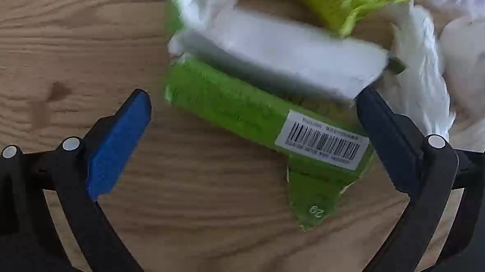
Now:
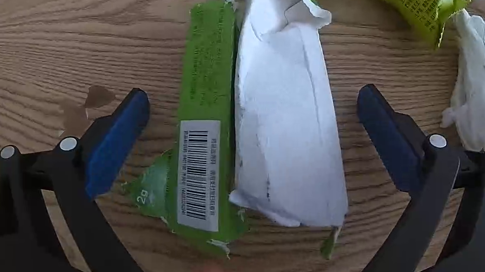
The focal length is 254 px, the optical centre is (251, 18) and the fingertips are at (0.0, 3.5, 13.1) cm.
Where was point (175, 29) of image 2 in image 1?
[123, 30]
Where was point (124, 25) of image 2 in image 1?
[80, 27]
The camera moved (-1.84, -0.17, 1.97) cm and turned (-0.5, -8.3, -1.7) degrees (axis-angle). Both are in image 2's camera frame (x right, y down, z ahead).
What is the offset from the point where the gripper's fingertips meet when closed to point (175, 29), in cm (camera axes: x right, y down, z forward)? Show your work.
Match in image 1: (123, 30)
Lens distortion: too large to triangulate
Estimated depth: about 14.0 cm
Right of the camera = (x - centre x) * depth / focal length = (175 - 251) * 14.0 / 254 = -4.2 cm
Down from the camera = (y - centre y) * depth / focal length = (29 - 18) * 14.0 / 254 = 0.6 cm
Offset = (right, down, depth) - fingertips = (-4.2, 0.6, 14.0) - (0.0, 3.5, 13.1) = (-4.2, -2.9, 0.9) cm
Is that point where the fingertips would close? no
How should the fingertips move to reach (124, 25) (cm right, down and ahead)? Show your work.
Match in image 1: (80, 27)
Lens distortion: too large to triangulate
Estimated depth: about 14.2 cm
Right of the camera: about -7.7 cm
Down from the camera: about 0.4 cm
Offset = (right, down, depth) - fingertips = (-7.7, 0.4, 14.2) - (0.0, 3.5, 13.1) = (-7.7, -3.1, 1.1) cm
Is that point where the fingertips would close? no
